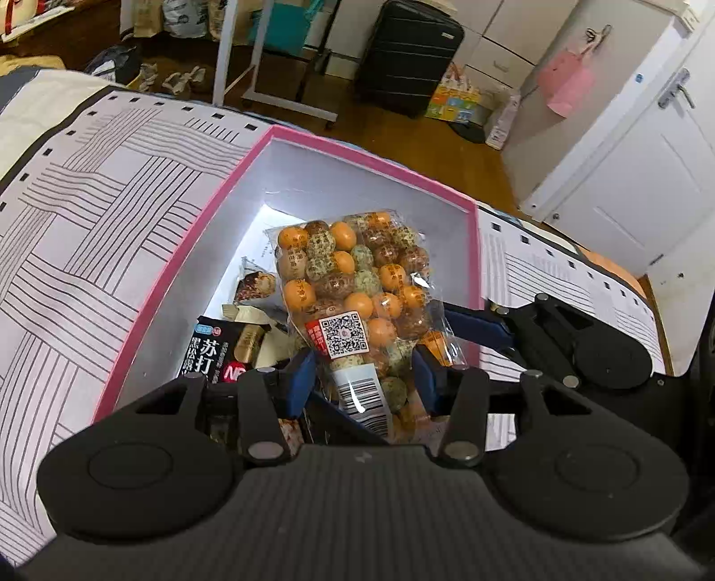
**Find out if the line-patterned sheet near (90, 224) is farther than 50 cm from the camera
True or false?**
false

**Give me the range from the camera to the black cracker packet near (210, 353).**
around 20.8 cm

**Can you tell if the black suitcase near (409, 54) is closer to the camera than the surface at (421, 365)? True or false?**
false

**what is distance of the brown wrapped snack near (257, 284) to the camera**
around 27.1 cm

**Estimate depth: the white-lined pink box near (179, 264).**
around 18.6 cm

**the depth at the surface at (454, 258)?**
around 29.8 cm

